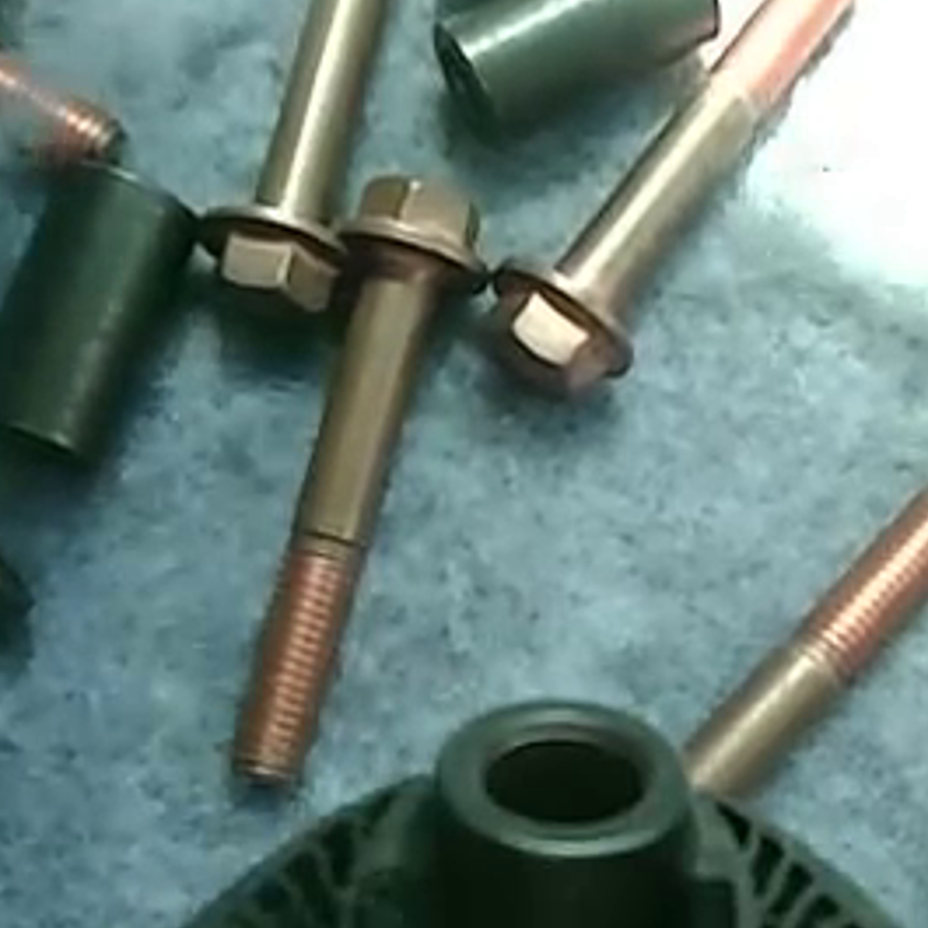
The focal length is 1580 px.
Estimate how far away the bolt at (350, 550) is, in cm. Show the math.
Physical size ≈ 7.0 cm
Edges: (308, 755), (428, 183)
Size in the image = √((428 - 308)² + (755 - 183)²) = 584 px
Distance from the camera = focal length × physical size / size in the image = 1580 × 7.0 / 584 = 18.9 cm
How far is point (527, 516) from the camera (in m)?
0.198
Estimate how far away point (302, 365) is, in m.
0.199
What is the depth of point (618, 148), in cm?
20.9
